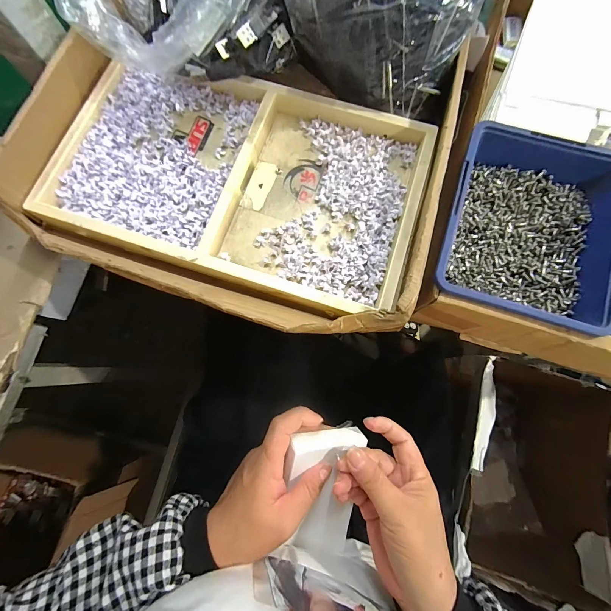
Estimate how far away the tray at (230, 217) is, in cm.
26.0
